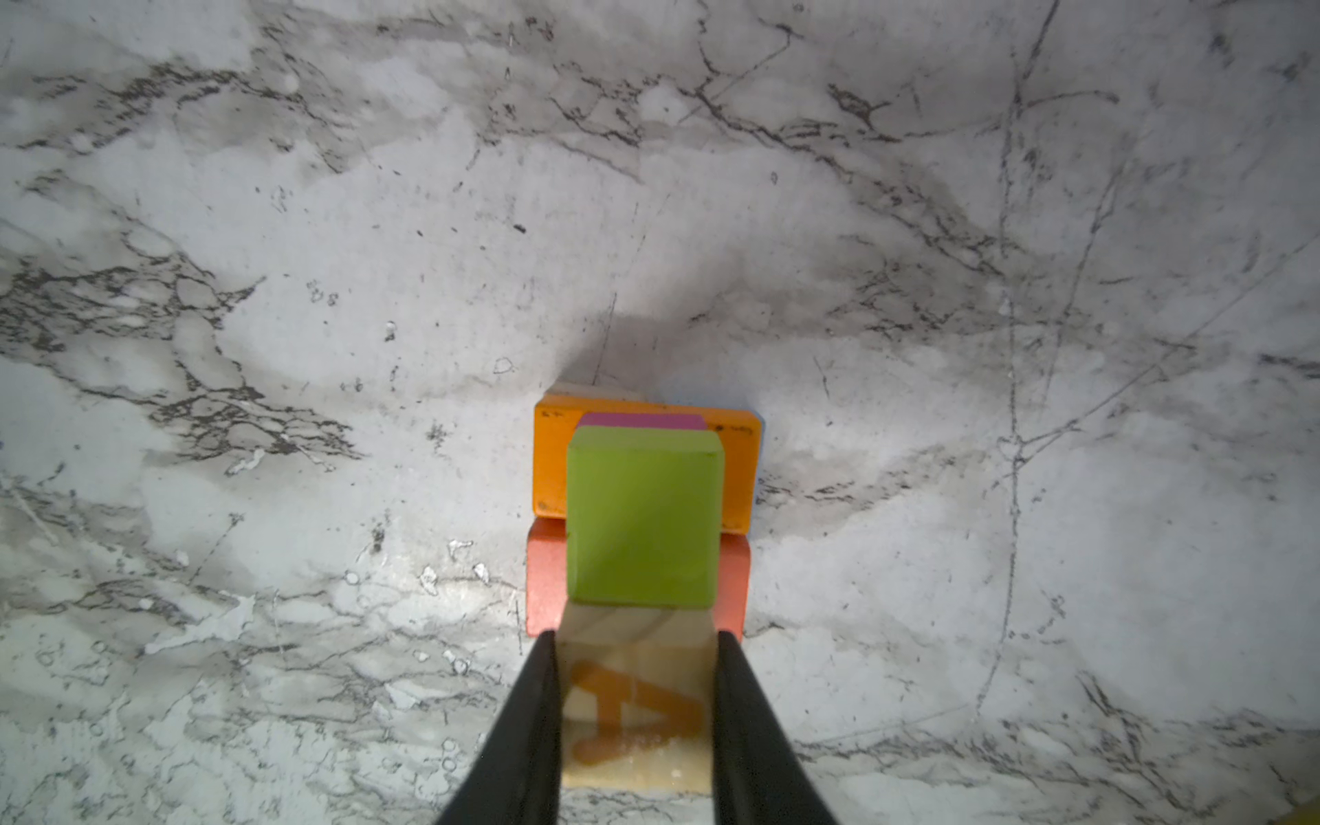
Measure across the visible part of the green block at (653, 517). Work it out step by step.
True span ≈ 2.9 cm
Opposite edges: (566, 514), (719, 520)
Span in pixels = √((719 - 566)² + (520 - 514)²) = 153 px
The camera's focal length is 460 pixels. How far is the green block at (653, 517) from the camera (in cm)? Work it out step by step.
Depth = focal length × true span / span in pixels = 460 × 2.9 / 153 = 8.7 cm
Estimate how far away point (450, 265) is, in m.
0.139
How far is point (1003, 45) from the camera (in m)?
0.124
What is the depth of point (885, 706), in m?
0.163
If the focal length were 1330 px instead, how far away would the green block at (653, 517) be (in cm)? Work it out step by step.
Depth = focal length × true span / span in pixels = 1330 × 2.9 / 153 = 25.2 cm
